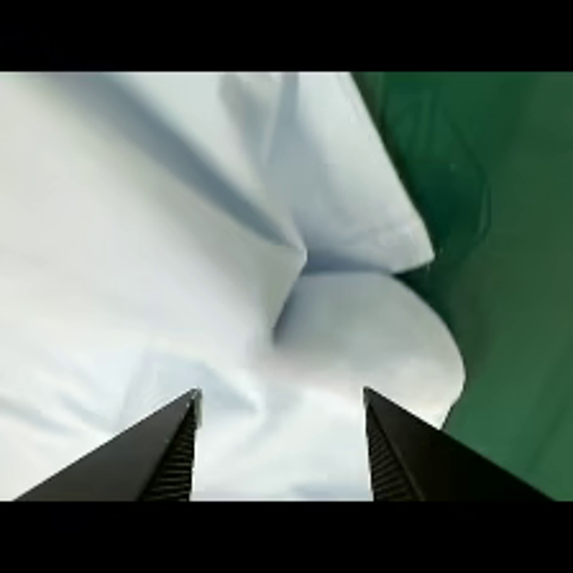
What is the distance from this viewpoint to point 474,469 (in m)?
0.116

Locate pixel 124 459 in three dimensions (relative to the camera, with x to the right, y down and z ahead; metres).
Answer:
(-0.026, 0.029, 0.120)

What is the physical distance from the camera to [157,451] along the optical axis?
0.129m

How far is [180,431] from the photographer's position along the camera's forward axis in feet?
0.475

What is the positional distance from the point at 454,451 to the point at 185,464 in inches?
2.64

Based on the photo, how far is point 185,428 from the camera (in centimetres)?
14.9

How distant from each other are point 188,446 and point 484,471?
74 mm

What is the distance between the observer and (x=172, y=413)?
0.149m

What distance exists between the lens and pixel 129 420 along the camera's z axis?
28.5 centimetres

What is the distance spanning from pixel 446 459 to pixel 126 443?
0.068 m

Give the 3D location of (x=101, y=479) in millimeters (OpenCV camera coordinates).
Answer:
(-28, 30, 110)

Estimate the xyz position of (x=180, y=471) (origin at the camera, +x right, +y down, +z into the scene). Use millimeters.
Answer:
(-17, 39, 149)

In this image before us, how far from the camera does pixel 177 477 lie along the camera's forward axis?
0.482 feet

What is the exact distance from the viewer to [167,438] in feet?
0.446

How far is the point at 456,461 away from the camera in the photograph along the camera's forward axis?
4.71 inches
